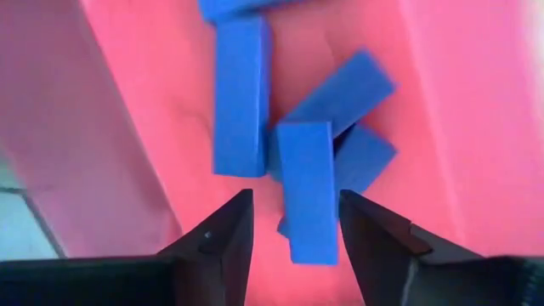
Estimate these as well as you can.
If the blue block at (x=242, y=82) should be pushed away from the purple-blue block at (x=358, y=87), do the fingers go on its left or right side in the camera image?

Right

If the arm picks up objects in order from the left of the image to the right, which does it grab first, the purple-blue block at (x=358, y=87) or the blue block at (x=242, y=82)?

The blue block

